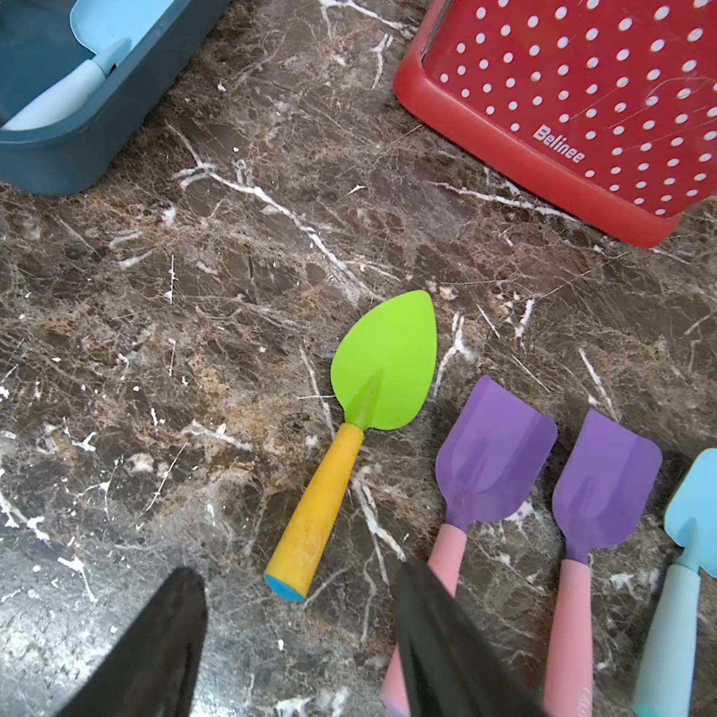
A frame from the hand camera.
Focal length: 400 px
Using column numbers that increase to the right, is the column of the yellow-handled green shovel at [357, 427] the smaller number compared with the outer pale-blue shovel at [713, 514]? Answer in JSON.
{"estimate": "yes"}
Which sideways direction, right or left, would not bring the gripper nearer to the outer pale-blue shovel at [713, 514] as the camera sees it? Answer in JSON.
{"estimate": "left"}
